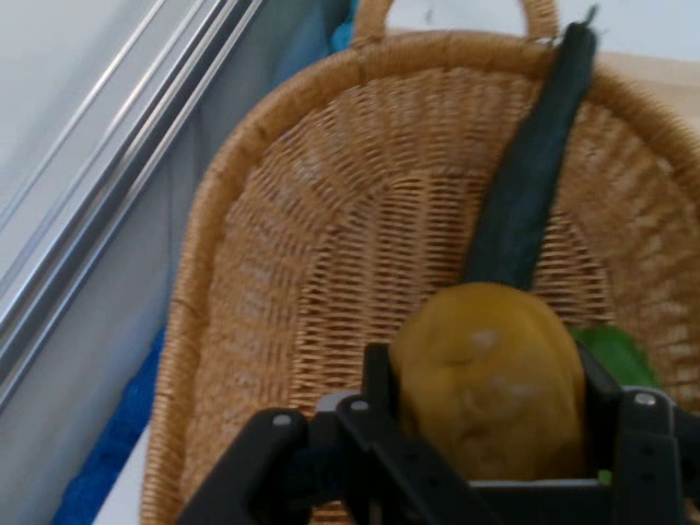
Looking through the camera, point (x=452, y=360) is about 15.0 cm away.
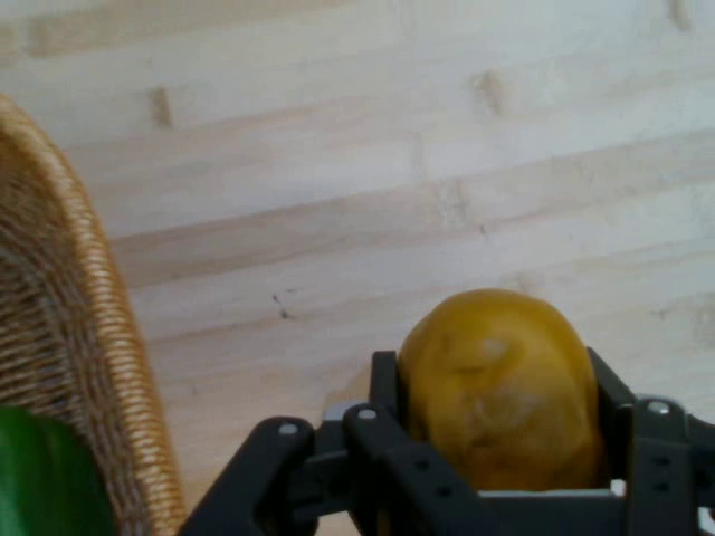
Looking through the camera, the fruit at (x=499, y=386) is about 14.5 cm away.
